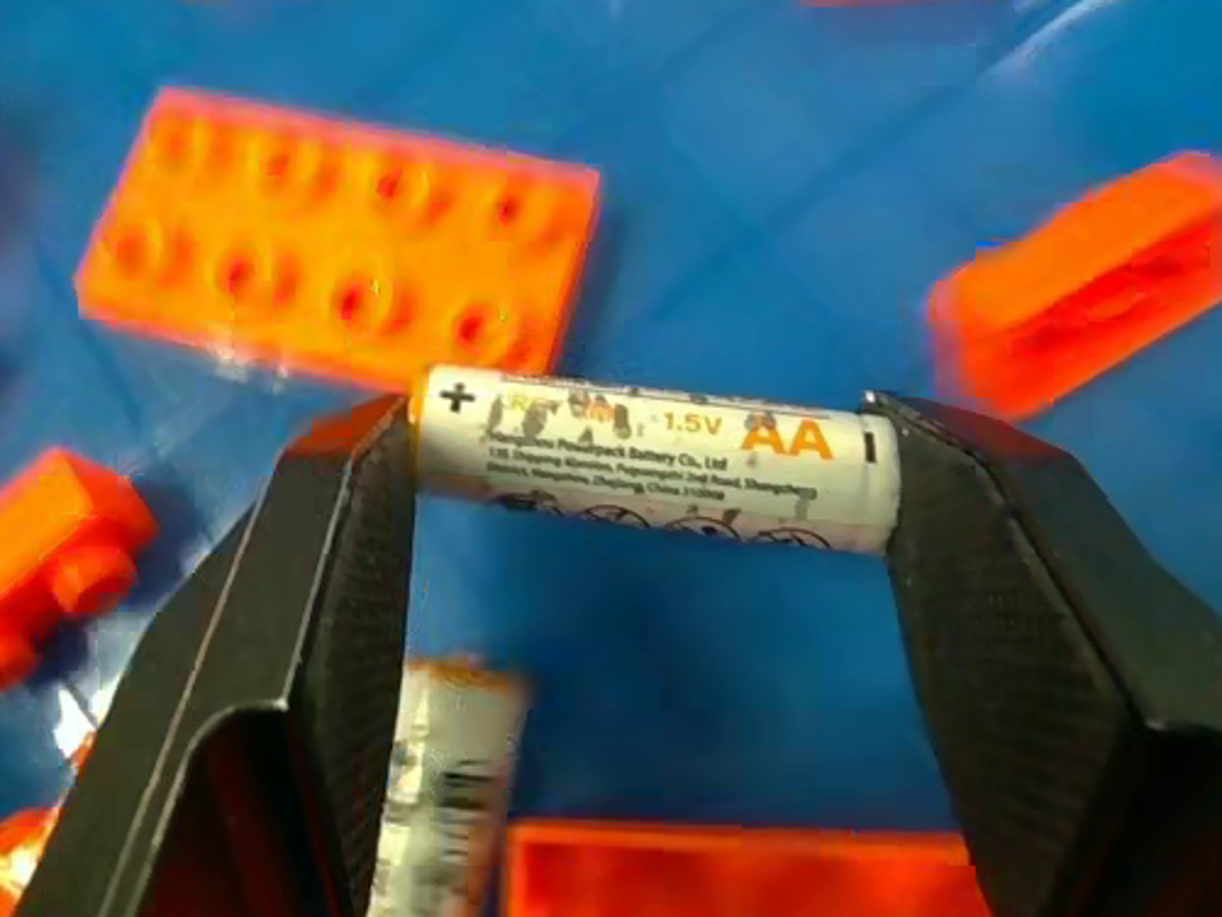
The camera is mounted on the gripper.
Taking its longest dimension, the silver AA battery measures about 4.8 centimetres.
The silver AA battery is roughly 1.4 centimetres across.
The silver AA battery sits 9.6 centimetres from the camera.
